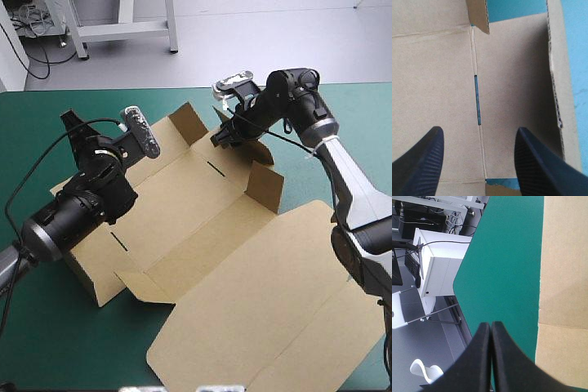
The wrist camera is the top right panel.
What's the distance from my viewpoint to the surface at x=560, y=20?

228 mm

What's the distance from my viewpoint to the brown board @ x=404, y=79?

262 mm

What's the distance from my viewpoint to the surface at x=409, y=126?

259 mm

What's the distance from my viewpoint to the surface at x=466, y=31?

260 mm

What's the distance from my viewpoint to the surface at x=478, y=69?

257 mm

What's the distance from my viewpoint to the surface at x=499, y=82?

255 mm

